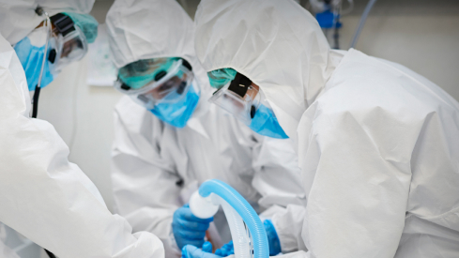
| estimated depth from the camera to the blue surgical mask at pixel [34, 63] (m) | 1.37 |
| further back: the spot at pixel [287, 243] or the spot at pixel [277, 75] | spot at pixel [287, 243] |
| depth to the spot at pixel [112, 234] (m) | 1.17 |
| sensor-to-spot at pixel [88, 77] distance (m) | 1.97 |
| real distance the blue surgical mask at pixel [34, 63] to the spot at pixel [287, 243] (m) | 0.76 |
